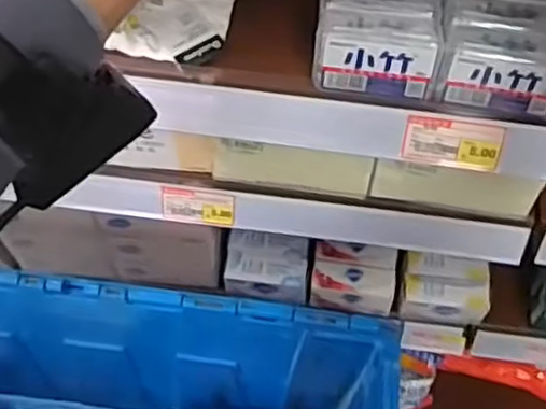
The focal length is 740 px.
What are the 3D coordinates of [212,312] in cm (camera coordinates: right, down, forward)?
(-5.3, 9.4, 66.1)

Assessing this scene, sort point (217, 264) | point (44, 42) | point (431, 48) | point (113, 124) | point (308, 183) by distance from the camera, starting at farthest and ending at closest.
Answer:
point (217, 264), point (308, 183), point (431, 48), point (113, 124), point (44, 42)

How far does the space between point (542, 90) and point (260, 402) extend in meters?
0.498

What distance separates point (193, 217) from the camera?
0.715m

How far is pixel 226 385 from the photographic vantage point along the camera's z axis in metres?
0.828

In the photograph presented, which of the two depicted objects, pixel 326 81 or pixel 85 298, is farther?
pixel 85 298

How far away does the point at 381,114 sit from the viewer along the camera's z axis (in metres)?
0.531

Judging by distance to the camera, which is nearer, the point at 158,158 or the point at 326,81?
the point at 326,81

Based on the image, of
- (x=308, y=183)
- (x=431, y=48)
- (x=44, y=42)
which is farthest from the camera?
(x=308, y=183)

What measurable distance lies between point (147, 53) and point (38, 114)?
27.7 centimetres

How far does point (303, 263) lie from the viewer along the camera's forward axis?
2.948ft

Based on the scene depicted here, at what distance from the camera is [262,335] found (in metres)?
0.698

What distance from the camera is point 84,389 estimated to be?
0.882m

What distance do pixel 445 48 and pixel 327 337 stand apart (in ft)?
0.960

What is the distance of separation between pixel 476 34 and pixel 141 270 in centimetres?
54.2

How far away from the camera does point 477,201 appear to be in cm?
66.2

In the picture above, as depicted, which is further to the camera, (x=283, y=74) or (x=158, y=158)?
(x=158, y=158)

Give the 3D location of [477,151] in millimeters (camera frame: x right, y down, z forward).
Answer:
(148, -39, 535)

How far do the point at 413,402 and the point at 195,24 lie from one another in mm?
768

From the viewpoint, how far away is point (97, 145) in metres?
0.337

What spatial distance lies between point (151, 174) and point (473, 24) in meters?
0.325

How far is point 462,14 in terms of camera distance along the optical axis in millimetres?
511

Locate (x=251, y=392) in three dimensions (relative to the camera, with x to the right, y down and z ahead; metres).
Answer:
(-0.024, 0.203, 0.825)
